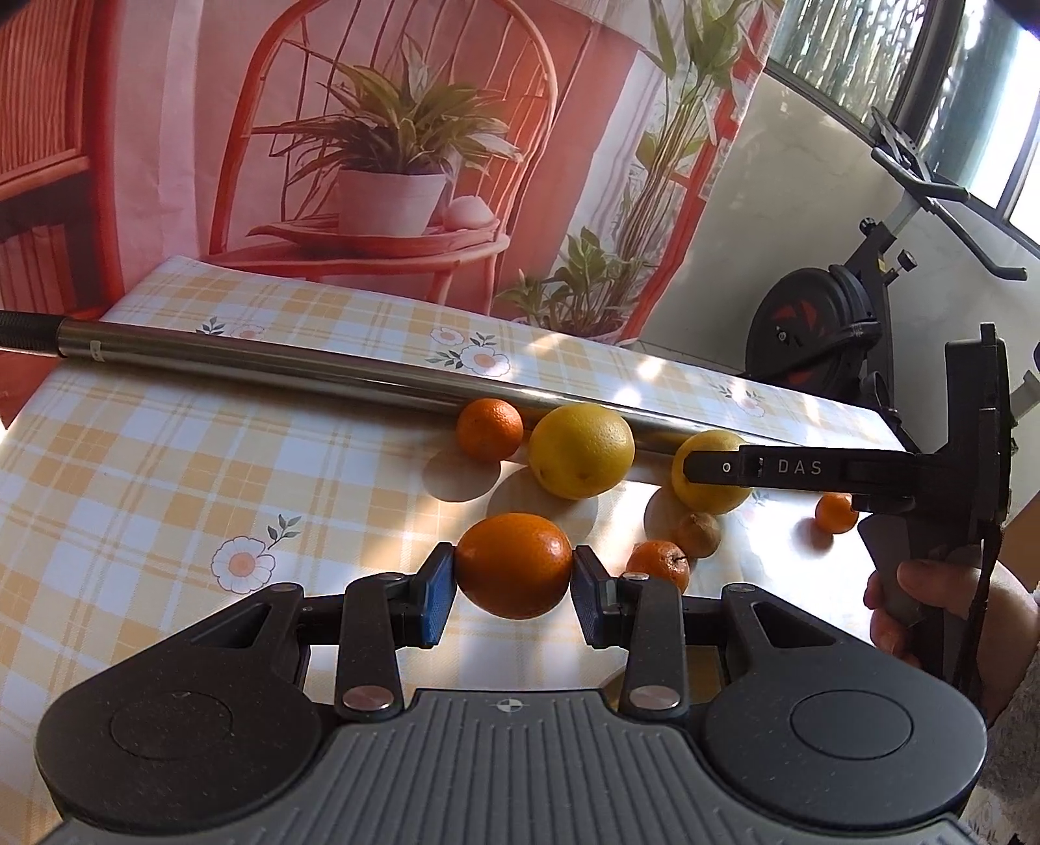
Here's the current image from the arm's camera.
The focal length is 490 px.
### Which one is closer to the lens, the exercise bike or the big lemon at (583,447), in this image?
The closer one is the big lemon.

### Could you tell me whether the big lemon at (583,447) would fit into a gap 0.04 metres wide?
no

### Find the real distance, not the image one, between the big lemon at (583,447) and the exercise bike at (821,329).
Estimated: 1.179 metres.

